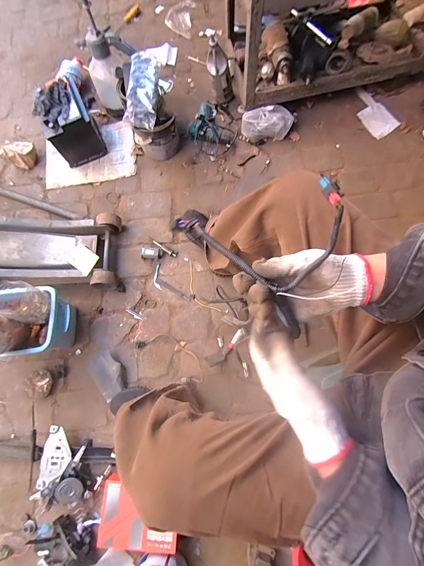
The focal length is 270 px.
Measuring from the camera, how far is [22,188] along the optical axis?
3.485 ft

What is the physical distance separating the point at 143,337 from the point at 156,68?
2.936 feet

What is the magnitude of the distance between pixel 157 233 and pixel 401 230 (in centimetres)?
88.7

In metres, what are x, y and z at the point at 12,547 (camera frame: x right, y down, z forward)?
(-0.560, 0.741, 0.769)

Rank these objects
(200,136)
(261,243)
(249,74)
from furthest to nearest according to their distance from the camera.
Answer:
(200,136) → (249,74) → (261,243)

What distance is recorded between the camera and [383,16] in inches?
43.21

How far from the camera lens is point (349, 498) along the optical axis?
271 mm

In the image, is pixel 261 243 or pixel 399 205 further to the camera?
pixel 399 205

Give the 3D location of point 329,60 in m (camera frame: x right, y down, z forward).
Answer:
(0.432, -0.815, 1.006)

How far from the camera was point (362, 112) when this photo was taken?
1.09 meters

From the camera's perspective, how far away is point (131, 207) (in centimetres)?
103.6

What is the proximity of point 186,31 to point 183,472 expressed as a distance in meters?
1.56

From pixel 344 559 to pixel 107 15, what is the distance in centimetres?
185.2

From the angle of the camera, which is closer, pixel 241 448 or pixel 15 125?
pixel 241 448

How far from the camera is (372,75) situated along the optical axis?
3.438 ft

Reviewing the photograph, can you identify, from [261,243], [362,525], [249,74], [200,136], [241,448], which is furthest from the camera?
[200,136]

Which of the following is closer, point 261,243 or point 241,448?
point 241,448

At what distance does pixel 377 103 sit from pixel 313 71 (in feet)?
1.04

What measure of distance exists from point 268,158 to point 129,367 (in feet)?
2.97

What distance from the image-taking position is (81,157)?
3.391 ft

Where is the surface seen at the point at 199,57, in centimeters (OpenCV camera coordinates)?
(-5.1, -95.4, 116.1)

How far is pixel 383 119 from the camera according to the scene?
1091mm

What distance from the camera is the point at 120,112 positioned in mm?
1112
